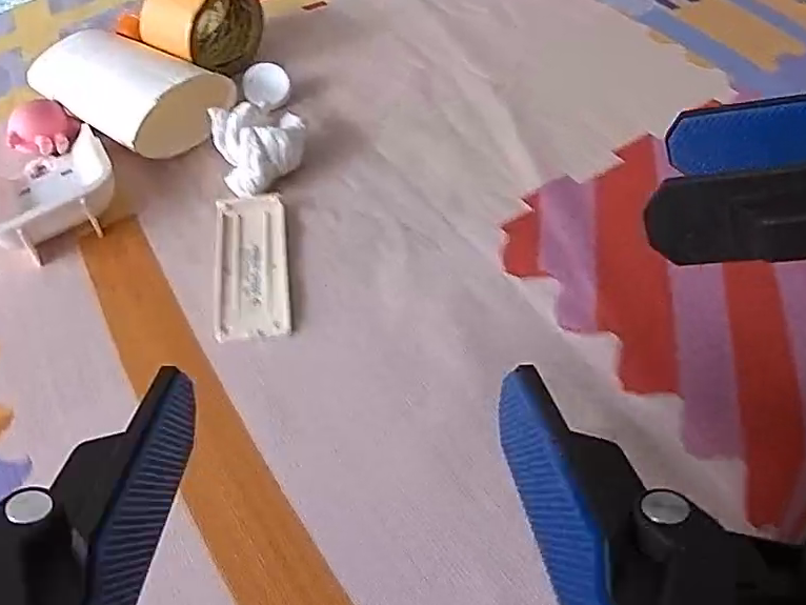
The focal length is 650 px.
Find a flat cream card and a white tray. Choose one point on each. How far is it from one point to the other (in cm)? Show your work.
Flat cream card: at (256, 267), depth: about 21.7 cm
White tray: at (48, 207), depth: about 21.4 cm
Offset across the image: about 7.9 cm
Depth offset = 21.7 - 21.4 = 0.3 cm
Total distance = sqrt(offset across the image^2 + depth offset^2) = sqrt(7.9^2 + 0.3^2) = 7.9 cm
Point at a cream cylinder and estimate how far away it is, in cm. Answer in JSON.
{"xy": [129, 104], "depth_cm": 24.6}
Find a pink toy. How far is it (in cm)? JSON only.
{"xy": [40, 128], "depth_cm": 25.9}
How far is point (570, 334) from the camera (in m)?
0.189
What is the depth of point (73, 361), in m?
0.193
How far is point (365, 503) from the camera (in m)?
0.157
